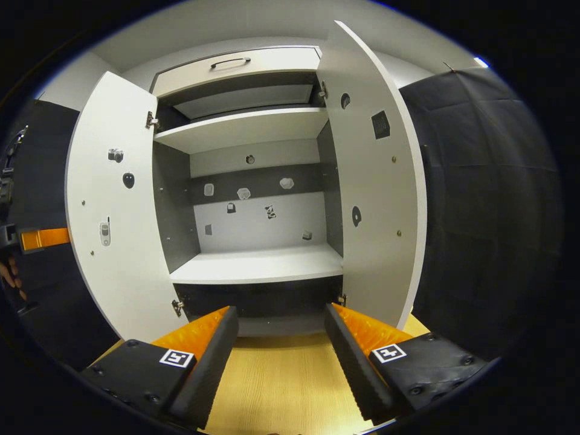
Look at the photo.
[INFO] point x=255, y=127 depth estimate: 50.5 centimeters.
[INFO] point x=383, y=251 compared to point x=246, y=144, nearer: Point x=383, y=251.
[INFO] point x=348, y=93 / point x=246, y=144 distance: 46.0 centimeters.
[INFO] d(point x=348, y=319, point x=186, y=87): 68.4 centimeters.
